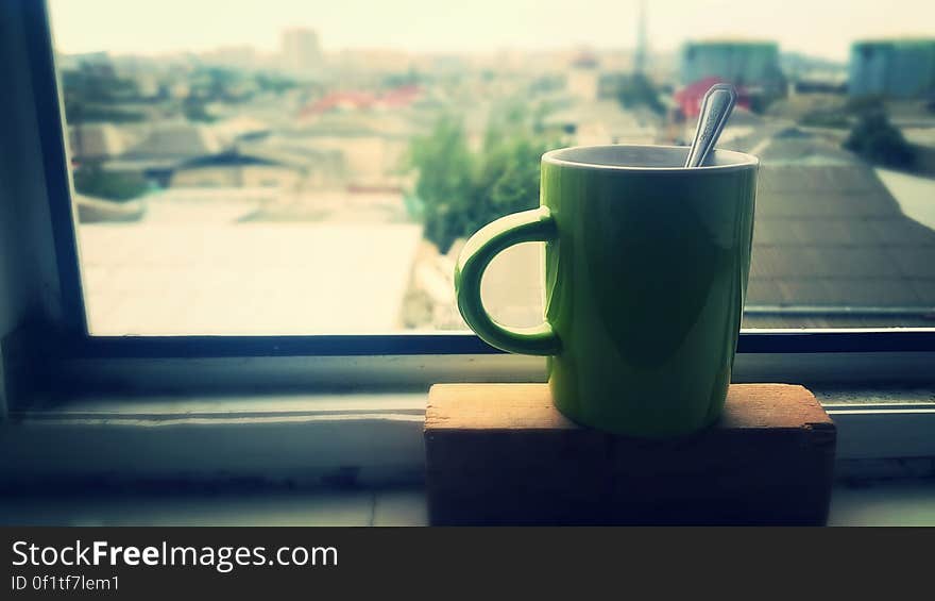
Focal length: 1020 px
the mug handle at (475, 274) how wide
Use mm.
about 42 mm
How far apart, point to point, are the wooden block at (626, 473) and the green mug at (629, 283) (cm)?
about 8.2 cm
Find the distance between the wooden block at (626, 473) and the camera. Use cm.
about 40.3 cm
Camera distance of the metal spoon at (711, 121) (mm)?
about 386 mm
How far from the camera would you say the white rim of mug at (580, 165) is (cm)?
about 36.7 cm
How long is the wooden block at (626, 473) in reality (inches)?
about 6.3 in
